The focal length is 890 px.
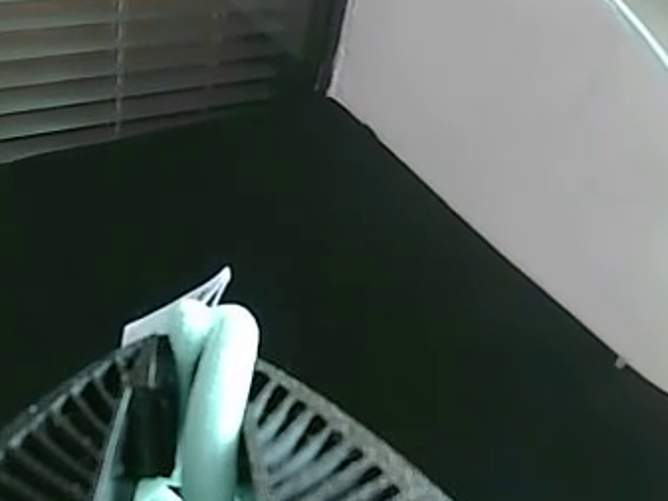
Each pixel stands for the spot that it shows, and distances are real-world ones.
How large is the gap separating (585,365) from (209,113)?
363 millimetres

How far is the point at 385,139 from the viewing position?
2.420ft

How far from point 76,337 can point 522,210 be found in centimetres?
31.2

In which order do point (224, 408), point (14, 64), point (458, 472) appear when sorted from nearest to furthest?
point (224, 408) → point (458, 472) → point (14, 64)

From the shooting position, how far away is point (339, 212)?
0.667 metres

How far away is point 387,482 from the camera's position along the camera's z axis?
0.337 ft

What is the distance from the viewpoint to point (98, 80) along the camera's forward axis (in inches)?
26.91

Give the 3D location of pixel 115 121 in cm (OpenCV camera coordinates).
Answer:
(-17.8, -10.5, 71.5)

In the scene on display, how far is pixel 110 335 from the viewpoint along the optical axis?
53.8cm

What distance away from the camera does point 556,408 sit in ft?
1.817

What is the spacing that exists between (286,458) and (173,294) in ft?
1.563

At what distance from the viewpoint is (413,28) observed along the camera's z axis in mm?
675

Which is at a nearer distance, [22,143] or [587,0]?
[587,0]

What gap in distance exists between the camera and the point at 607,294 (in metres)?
0.587

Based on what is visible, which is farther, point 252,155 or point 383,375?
point 252,155

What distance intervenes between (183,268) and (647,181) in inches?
11.52

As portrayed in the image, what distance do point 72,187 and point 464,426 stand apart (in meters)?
0.325

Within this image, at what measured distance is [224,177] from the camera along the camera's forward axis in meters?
0.682

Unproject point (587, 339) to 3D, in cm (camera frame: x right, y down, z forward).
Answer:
(16.4, 5.8, 60.3)

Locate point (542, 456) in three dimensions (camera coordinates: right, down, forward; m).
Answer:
(0.117, 0.117, 0.525)

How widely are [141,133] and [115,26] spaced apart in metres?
0.089

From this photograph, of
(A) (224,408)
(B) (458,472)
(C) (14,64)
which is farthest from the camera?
(C) (14,64)

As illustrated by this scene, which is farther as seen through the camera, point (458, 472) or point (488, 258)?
point (488, 258)
